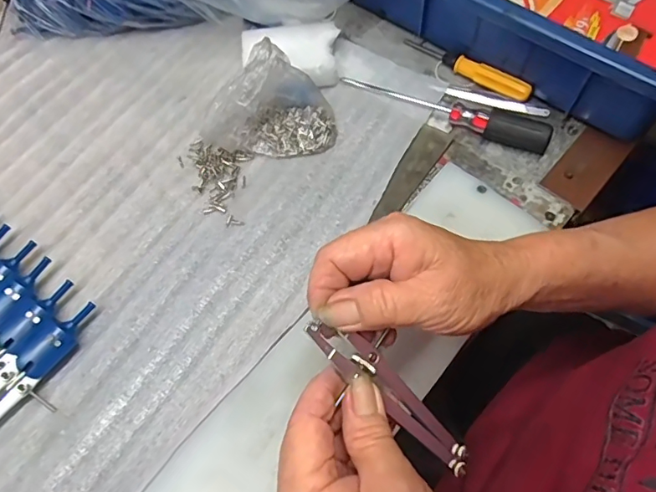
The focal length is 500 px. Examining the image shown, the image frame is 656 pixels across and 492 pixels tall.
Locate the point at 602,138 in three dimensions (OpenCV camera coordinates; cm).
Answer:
(22.4, -8.8, 40.6)

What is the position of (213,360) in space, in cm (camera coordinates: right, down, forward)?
(-7.6, 7.6, 32.9)

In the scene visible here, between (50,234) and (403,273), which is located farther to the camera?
(50,234)

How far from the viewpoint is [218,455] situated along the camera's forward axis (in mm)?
301

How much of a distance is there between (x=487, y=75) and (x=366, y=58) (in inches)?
4.24

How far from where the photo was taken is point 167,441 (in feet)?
1.00

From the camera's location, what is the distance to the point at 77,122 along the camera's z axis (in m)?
0.42

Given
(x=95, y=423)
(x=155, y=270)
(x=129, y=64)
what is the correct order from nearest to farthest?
(x=95, y=423)
(x=155, y=270)
(x=129, y=64)

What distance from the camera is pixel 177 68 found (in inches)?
17.82

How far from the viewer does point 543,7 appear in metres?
0.47

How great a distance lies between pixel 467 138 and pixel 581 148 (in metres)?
0.09

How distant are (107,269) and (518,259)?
11.02 inches

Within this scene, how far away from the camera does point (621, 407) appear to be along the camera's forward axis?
0.739ft

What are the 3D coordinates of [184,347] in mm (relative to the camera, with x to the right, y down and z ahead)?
(-97, 69, 334)

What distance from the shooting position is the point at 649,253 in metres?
0.26

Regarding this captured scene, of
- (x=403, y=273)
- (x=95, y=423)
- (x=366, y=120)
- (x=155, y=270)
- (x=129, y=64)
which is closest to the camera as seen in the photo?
(x=403, y=273)

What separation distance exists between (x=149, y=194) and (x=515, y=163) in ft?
0.96

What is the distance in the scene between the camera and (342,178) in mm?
392

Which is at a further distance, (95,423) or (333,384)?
(95,423)

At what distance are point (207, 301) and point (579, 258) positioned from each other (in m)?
0.24

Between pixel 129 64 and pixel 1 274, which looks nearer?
pixel 1 274

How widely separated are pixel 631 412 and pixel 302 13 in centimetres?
38.9

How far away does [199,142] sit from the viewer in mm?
409
